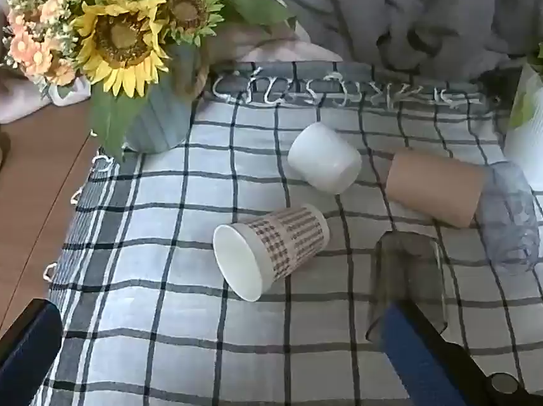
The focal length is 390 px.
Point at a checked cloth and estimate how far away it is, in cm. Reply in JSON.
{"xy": [201, 401], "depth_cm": 29.0}
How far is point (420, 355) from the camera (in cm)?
7.9
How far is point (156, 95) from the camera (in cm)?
43.4
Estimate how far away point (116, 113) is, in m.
0.367
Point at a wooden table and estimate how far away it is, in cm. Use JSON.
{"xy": [4, 243], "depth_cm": 42.7}
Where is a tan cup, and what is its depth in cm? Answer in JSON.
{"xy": [435, 186], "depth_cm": 36.9}
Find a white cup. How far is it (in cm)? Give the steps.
Position in the image: (324, 158)
Opposite edges: (297, 136), (352, 184)
Span in the image = √((352 - 297)² + (184 - 136)²) = 73 px
Physical span ≈ 8.3 cm
Depth = focal length · physical span / span in the image = 390 · 8.3 / 73 = 44.3 cm
